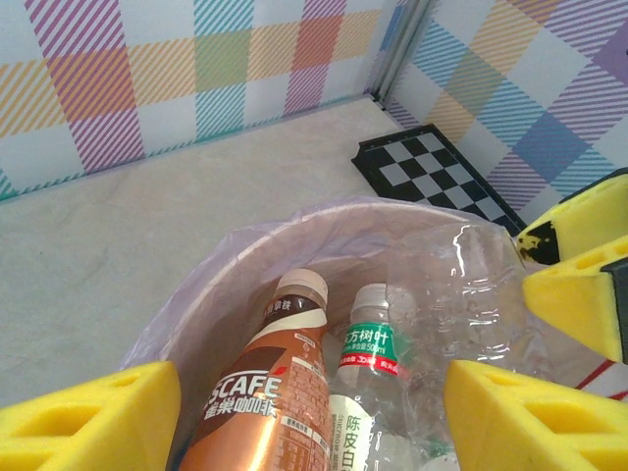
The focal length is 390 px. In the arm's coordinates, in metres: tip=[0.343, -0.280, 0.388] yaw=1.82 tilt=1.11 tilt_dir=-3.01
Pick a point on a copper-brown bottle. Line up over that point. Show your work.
Copper-brown bottle: pixel (270, 412)
Spot straight below the gripper: (269, 433)
Error right in the image ≈ 0.000 m
Error up in the image ≈ 0.007 m
Image right, in the arm's axes = (cos(yaw), sin(yaw)) = (cos(1.82), sin(1.82)) = (-0.247, 0.969)
Image up, in the arm's axes = (-sin(yaw), cos(yaw)) = (-0.969, -0.247)
Move = error right × image right + error up × image up = 0.000 × (-0.247, 0.969) + 0.007 × (-0.969, -0.247) = (-0.007, -0.002) m
Goal = tip + move = (0.343, -0.280) + (-0.007, -0.002) = (0.336, -0.282) m
Length of the move = √((-0.007)² + (-0.002)²) = 0.007 m
Lined up before the move (within 0.02 m)? 0.007 < 0.02, so yes
